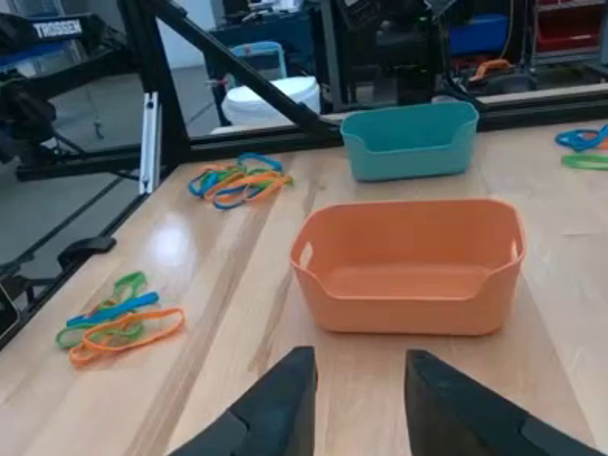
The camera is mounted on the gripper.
Q: Euclidean distance, fingertips → the orange basket located at (408, 272) (inches)?
A: 12.0 inches
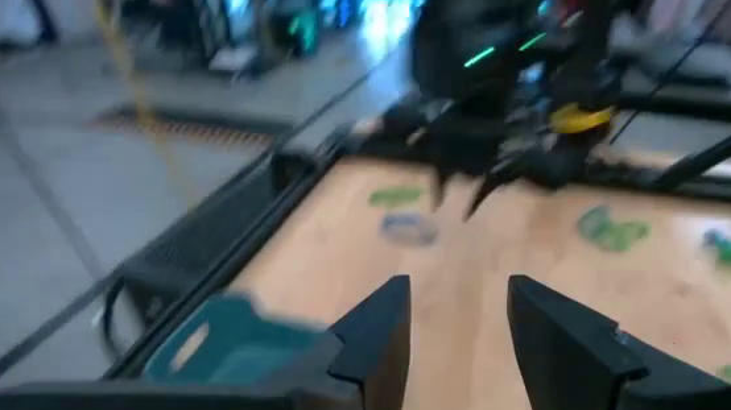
Q: Euclidean distance, fingertips → the dark teal basket located at (228, 348) (inches)?
A: 11.8 inches
